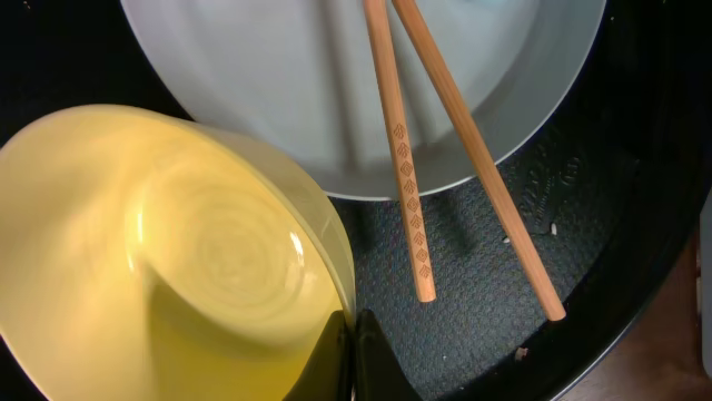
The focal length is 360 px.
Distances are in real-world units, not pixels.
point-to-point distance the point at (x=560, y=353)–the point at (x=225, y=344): 17.1 centimetres.
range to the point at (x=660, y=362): 22.0 centimetres.
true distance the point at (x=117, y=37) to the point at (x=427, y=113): 13.0 centimetres.
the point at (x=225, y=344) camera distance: 13.7 centimetres.
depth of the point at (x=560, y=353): 19.3 centimetres.
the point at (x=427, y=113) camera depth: 16.3 centimetres.
